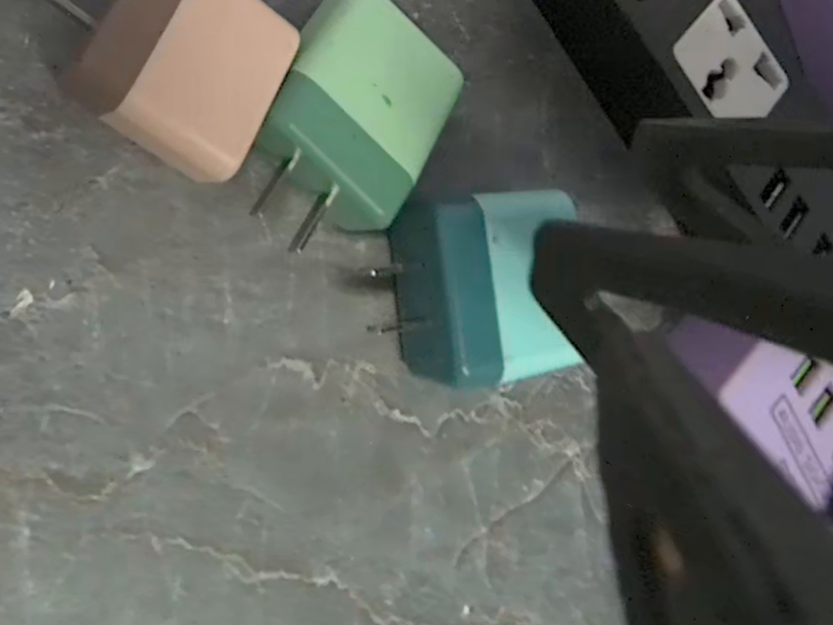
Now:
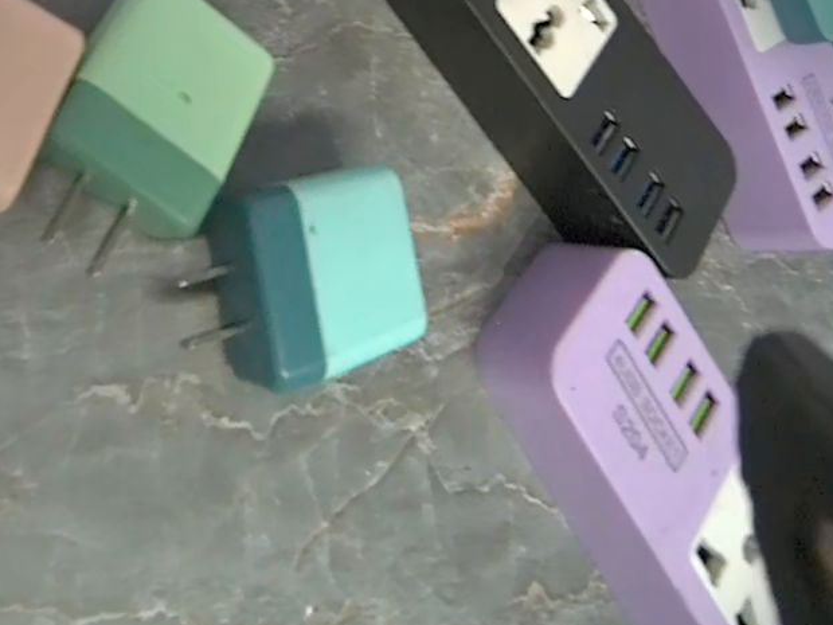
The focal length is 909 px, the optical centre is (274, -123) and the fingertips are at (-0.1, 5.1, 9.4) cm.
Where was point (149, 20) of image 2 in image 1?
[358, 27]
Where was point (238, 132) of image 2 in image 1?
[429, 141]
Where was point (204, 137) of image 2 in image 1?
[402, 141]
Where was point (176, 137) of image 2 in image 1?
[379, 136]
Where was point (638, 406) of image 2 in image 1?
[801, 463]
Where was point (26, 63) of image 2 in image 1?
[253, 52]
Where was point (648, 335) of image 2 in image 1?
[811, 395]
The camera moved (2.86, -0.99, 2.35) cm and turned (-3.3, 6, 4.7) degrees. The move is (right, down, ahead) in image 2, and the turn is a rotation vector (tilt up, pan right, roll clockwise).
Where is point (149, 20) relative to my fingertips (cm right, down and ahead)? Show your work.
Match in image 1: (358, 27)
Lens distortion: small
Without the rotation = (358, 27) rotated by (3.3, -6, -4.7) degrees = (272, -30)
Parallax in x = 272 - 149 = 123 px
Pixels from centre = 272 - 274 = -2 px
Depth = (focal length * move right - pixels from centre * move ahead) / parallax = (909 * 2.86 - (-2) * 2.35) / 123 = (2599.74 - (-4.7)) / 123 = 2604.44 / 123 = 21.2 cm
Right of the camera ≈ -2.9 cm
Down from the camera ≈ 3.1 cm
Offset = (right, down, depth) - fingertips = (-2.9, 3.1, 21.2) - (-0.1, 5.1, 9.4) = (-2.8, -2.0, 11.8) cm
Is that point where the fingertips would close? no
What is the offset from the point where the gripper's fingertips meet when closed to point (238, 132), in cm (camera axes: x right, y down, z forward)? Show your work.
Match in image 1: (429, 141)
Lens distortion: small
Without the rotation = (429, 141) rotated by (3.3, -6, -4.7) degrees = (349, 73)
Parallax in x = 349 - 238 = 111 px
Pixels from centre = 349 - 274 = 75 px
Depth = (focal length * move right - pixels from centre * move ahead) / parallax = (909 * 2.86 - 75 * 2.35) / 111 = (2599.74 - 176.25) / 111 = 2423.49 / 111 = 21.8 cm
Right of the camera ≈ -0.9 cm
Down from the camera ≈ 5.7 cm
Offset = (right, down, depth) - fingertips = (-0.9, 5.7, 21.8) - (-0.1, 5.1, 9.4) = (-0.8, 0.6, 12.4) cm
Is that point where the fingertips would close? no
